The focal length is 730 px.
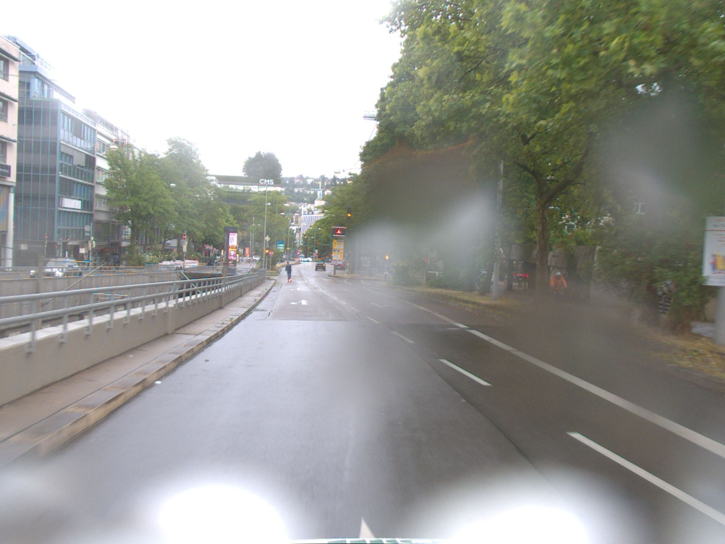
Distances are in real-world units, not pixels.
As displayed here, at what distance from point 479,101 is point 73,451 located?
1247cm

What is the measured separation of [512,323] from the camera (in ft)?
76.1

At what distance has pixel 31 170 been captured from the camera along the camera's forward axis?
6958cm

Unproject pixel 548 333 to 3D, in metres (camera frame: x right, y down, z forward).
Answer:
(4.88, 1.54, 19.29)

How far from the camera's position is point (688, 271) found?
14043 millimetres

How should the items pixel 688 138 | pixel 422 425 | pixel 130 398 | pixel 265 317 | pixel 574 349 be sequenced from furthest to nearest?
pixel 265 317 → pixel 688 138 → pixel 574 349 → pixel 130 398 → pixel 422 425

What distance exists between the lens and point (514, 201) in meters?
31.5

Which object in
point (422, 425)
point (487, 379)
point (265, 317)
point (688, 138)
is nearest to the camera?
point (422, 425)

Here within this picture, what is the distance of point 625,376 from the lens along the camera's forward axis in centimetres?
1133

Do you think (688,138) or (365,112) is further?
(365,112)

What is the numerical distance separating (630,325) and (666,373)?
259 inches

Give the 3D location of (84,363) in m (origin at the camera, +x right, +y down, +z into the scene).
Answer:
(-3.56, 1.12, 9.29)

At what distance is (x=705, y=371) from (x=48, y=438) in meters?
9.27

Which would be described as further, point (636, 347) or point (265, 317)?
point (265, 317)

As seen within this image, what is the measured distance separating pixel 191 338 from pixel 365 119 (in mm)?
20985

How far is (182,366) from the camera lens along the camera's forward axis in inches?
450

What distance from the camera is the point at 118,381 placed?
8.81 metres

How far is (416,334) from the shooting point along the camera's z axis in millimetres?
18067

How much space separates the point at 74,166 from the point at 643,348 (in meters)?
71.3

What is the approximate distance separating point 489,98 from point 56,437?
12694 mm

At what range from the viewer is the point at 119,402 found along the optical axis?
7.85 metres

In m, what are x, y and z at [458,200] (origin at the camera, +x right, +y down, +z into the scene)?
(4.84, -3.43, 37.11)

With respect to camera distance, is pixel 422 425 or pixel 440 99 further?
pixel 440 99
